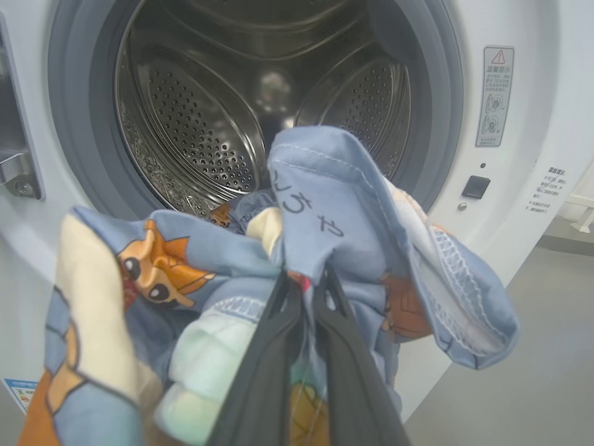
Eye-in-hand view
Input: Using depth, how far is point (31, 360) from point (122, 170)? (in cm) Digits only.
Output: 25.0
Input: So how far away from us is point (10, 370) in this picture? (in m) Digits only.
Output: 0.359
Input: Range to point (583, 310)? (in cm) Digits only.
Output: 89.2
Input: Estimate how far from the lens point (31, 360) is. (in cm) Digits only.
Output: 35.1
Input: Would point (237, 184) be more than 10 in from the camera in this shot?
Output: Yes
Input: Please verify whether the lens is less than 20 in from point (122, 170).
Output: Yes
